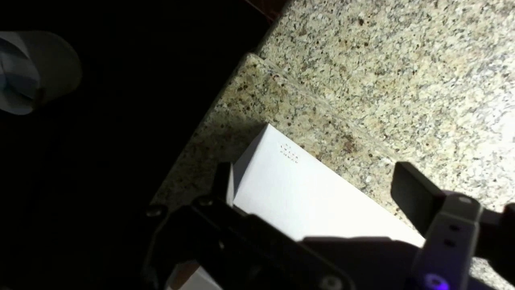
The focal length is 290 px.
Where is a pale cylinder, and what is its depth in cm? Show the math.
Pixel: (58, 70)
Edge pixels: (41, 31), (41, 106)
Apparent span = 106 − 31 = 75 px
Physical span ≈ 38.1 cm
Distance from the camera = focal length × physical span / apparent span = 290 × 38.1 / 75 = 147.3 cm
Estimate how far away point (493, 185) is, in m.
0.622
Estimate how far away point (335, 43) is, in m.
0.571
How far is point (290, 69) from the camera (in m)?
0.604
